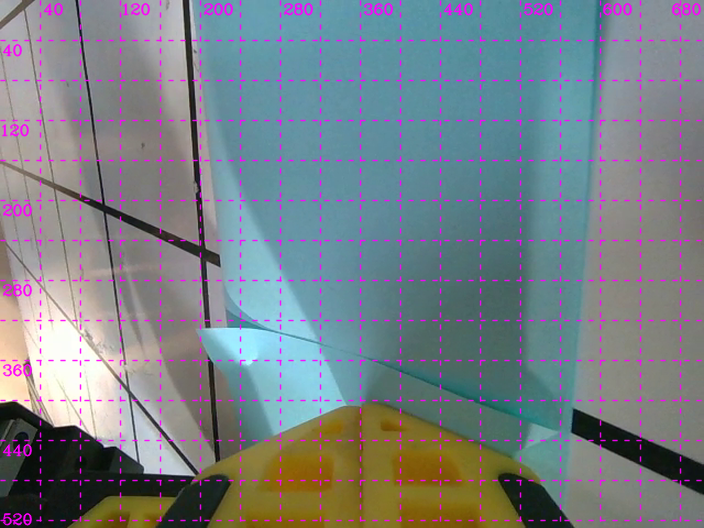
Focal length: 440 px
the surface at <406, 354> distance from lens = 8.2 centimeters.
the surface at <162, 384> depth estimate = 19.2 centimeters.
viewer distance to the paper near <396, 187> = 7.6 centimeters.
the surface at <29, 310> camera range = 47.2 centimeters.
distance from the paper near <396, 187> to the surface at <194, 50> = 8.1 centimeters.
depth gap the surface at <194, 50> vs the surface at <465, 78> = 5.5 centimeters.
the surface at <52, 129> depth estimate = 24.9 centimeters.
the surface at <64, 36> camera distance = 20.0 centimeters.
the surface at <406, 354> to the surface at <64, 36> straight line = 22.3 centimeters.
